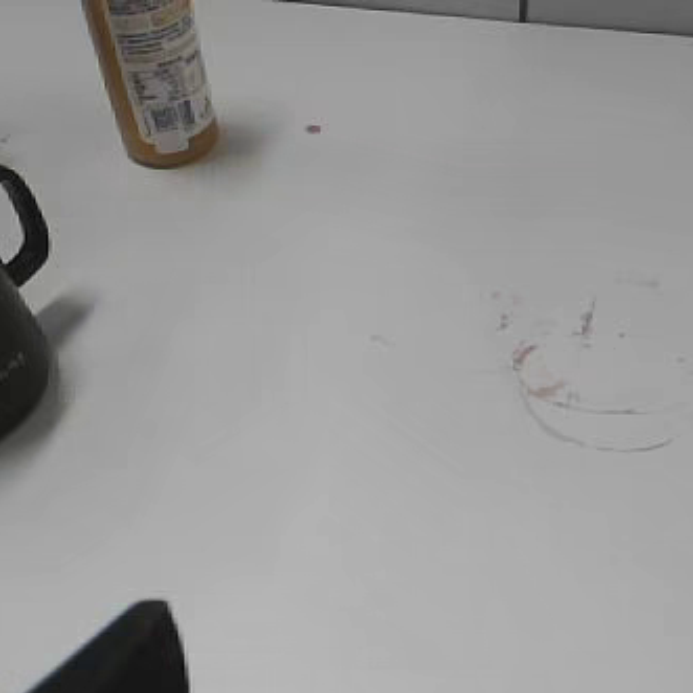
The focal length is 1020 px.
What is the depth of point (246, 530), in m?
0.392
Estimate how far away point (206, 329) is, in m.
0.464
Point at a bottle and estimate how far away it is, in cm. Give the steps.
Location: (149, 51)
Opposite edges: (108, 88), (204, 67)
Size in pixels = sqrt((204 - 108)**2 + (88 - 67)**2) = 98 px
Actual size ~ 4.8 cm
Depth = focal length * actual size / size in pixels = 1020 * 4.8 / 98 = 50.0 cm
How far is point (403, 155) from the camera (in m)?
0.548
